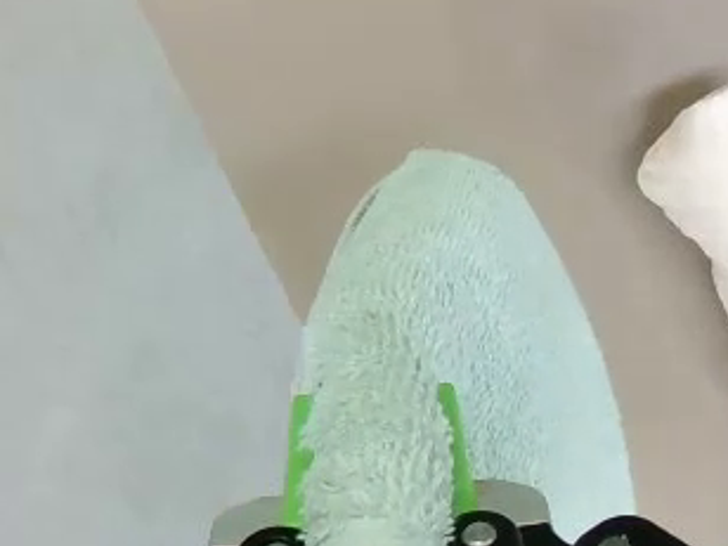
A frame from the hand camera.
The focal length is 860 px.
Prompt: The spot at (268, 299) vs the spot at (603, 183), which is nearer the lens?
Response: the spot at (603, 183)

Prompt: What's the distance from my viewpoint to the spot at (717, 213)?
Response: 0.414 meters

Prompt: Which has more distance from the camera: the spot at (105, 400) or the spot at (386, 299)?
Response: the spot at (105, 400)

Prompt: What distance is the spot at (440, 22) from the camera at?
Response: 0.480 meters

